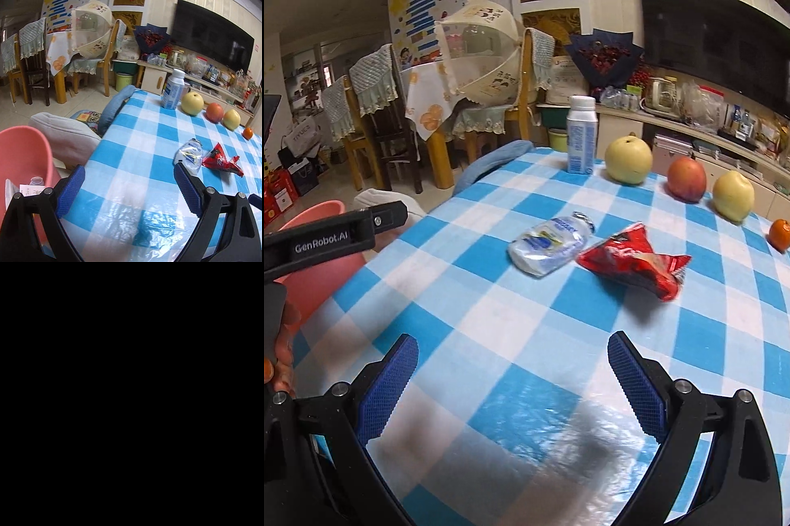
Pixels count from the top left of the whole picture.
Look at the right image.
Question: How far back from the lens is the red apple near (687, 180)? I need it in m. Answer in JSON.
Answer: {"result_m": 0.312}

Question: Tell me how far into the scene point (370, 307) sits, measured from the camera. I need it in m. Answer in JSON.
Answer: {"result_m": 0.207}

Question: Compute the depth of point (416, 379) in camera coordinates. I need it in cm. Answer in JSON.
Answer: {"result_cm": 15.7}

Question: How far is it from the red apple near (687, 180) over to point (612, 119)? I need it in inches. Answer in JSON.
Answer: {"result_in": 41.6}

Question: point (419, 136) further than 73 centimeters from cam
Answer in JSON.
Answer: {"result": true}

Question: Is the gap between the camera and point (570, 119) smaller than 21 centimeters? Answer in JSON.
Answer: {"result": false}

